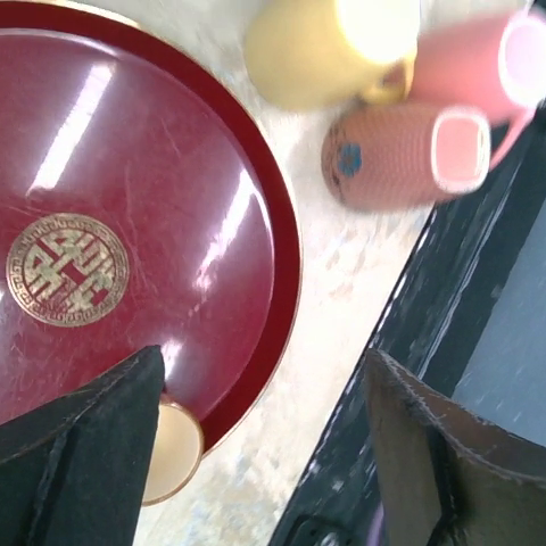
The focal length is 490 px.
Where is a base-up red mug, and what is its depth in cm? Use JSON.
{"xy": [485, 65], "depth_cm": 31.6}
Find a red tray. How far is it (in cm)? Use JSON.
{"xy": [49, 215], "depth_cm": 29.5}
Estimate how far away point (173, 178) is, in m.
0.324
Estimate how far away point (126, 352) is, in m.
0.325
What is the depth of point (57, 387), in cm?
30.9
